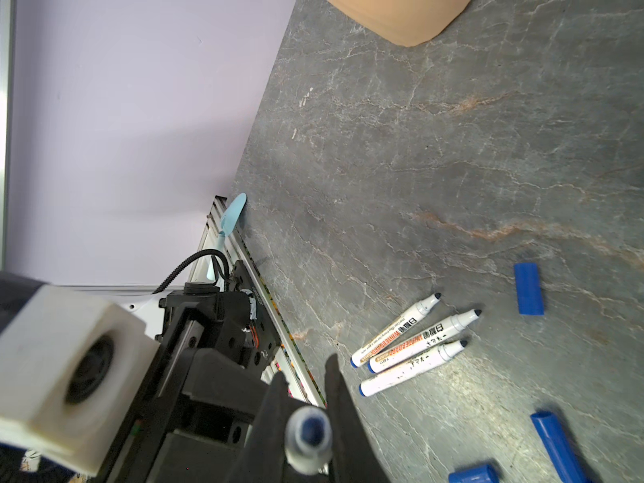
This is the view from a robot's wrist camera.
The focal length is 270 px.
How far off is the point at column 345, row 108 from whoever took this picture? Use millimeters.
About 364 mm.
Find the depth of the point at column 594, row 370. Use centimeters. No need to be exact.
About 18 cm.
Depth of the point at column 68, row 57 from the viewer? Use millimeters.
About 405 mm.
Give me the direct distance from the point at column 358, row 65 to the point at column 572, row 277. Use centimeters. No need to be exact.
About 31 cm.
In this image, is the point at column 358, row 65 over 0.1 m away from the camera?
Yes.
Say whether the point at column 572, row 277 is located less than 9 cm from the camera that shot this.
No.
